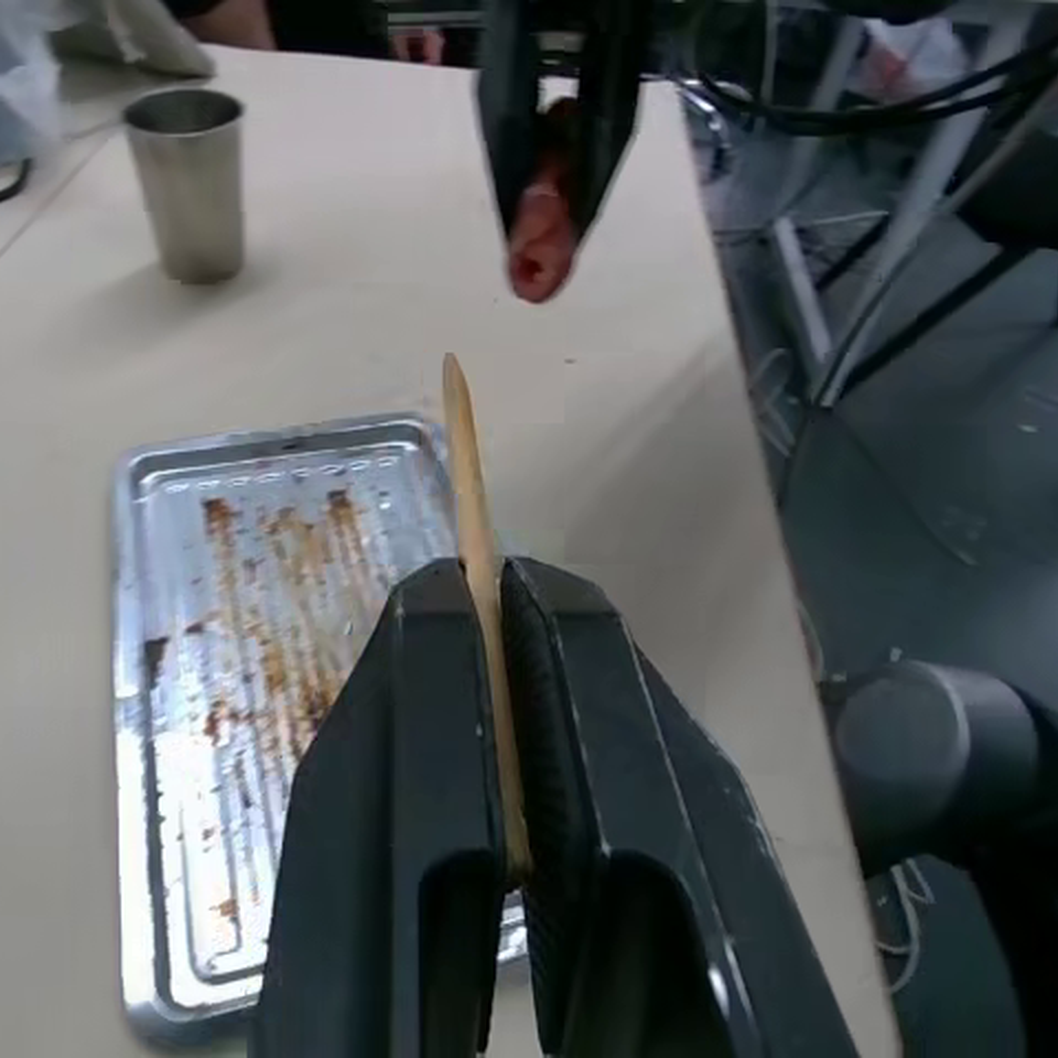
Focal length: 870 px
Could a parallel gripper set to 1 in close around the cup?
Answer: Nope.
how long the cup in real life
[inches] Use a full sentence.
Answer: The estimate for the length of the cup is 3.8 in.
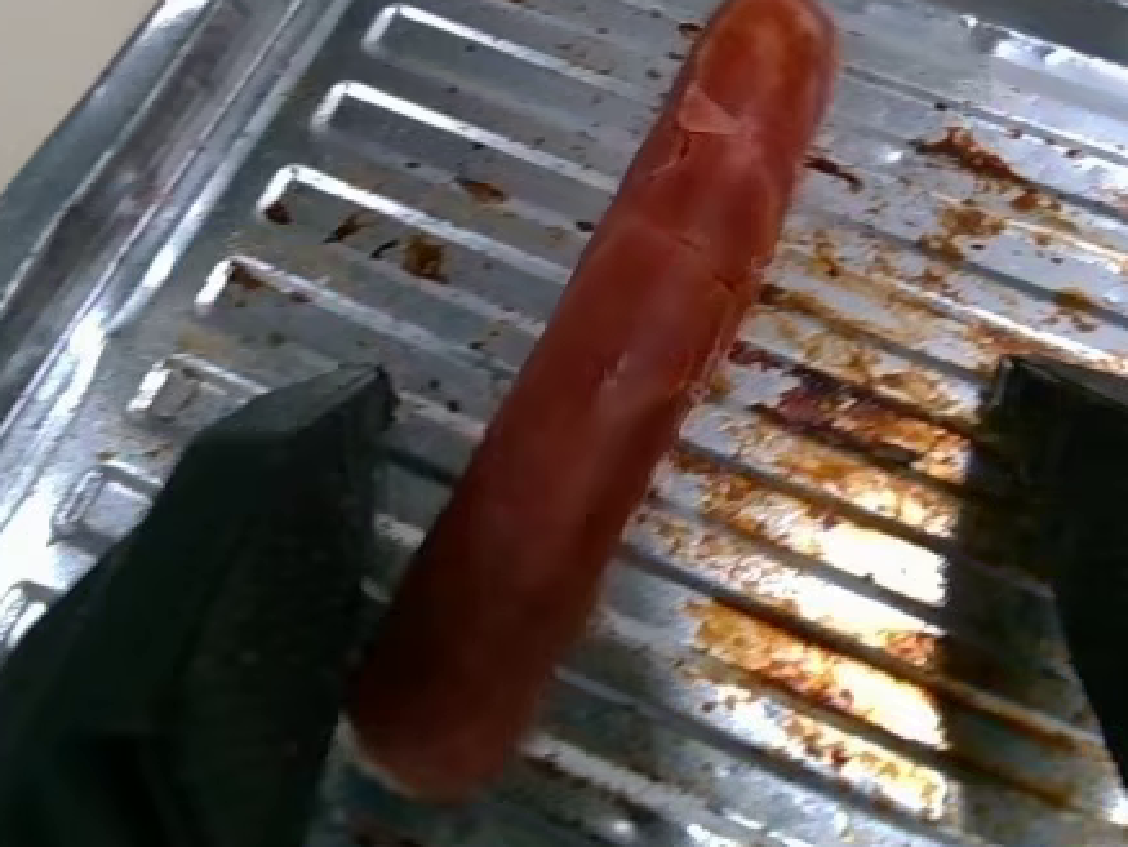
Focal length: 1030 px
how long the small dark red sausage in real life
[inches] Use a full sentence.
Answer: The estimate for the length of the small dark red sausage is 3.7 in.
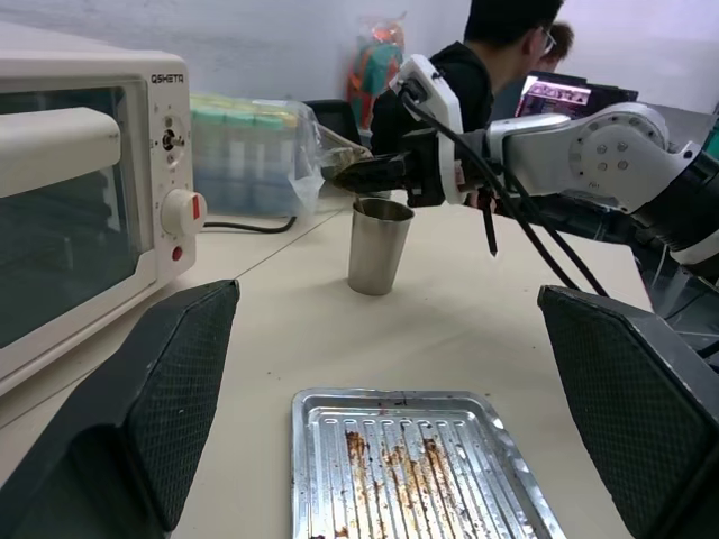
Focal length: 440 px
how long the small plain grey metal cup in real life
[inches] Use a full sentence.
Answer: The estimate for the length of the small plain grey metal cup is 3.8 in.
